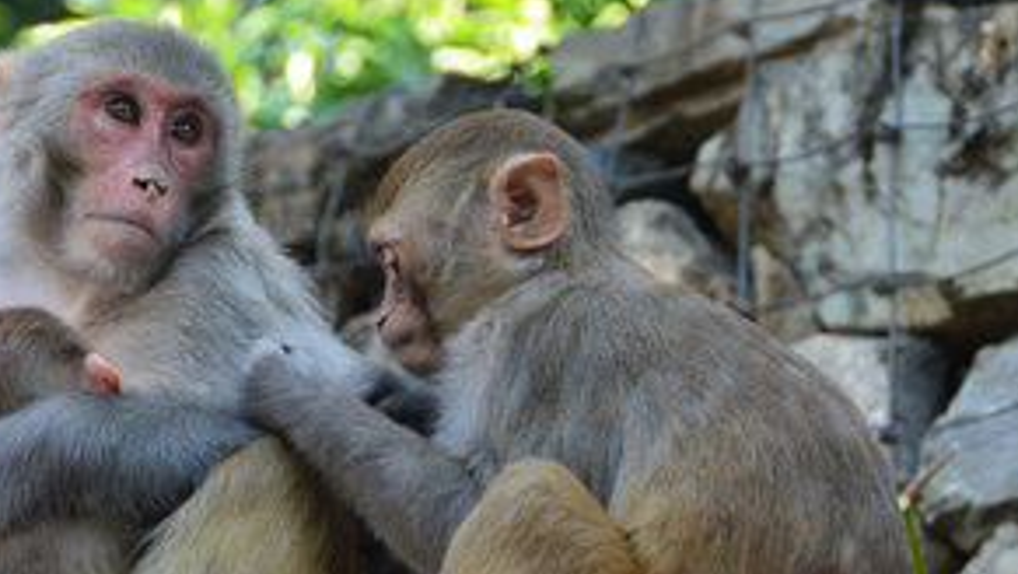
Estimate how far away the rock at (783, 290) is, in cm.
552.7
